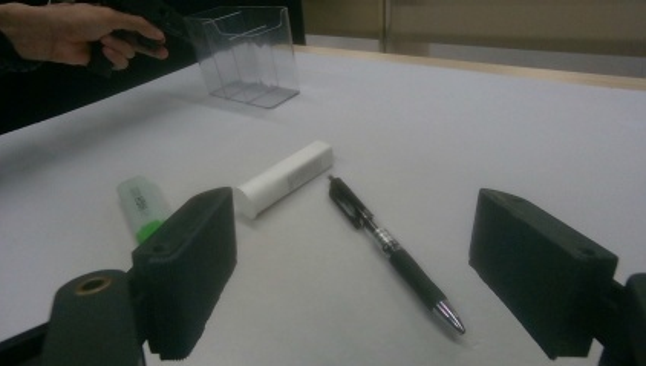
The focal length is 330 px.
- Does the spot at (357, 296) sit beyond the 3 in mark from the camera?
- yes
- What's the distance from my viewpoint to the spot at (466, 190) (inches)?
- roughly 9.7 in
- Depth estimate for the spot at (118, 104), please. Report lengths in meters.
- roughly 0.474 m
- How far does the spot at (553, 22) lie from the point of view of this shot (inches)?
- roughly 54.0 in
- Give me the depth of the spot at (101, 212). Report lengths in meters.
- roughly 0.276 m
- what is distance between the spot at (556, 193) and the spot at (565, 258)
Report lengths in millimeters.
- roughly 200 mm
